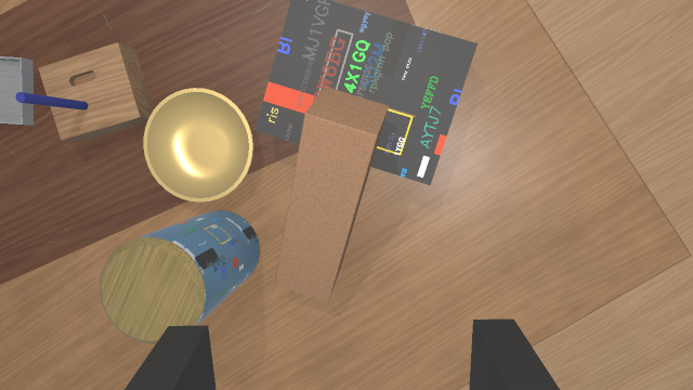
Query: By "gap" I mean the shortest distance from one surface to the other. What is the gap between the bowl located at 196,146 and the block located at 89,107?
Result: Roughly 0.8 cm.
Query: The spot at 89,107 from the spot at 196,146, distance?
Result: Roughly 8.6 cm.
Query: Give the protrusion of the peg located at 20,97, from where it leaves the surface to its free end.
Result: Roughly 6.2 cm.
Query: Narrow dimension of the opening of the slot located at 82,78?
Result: Roughly 0.8 cm.
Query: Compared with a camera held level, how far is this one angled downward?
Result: Roughly 82°.
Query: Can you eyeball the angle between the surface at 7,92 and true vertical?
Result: Roughly 90°.
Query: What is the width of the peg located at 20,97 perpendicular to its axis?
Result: Roughly 0.7 cm.
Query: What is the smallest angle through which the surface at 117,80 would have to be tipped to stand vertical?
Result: Roughly 90°.
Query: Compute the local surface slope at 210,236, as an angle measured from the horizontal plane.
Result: Roughly 90°.
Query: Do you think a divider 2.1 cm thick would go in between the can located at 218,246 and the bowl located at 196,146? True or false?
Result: False.
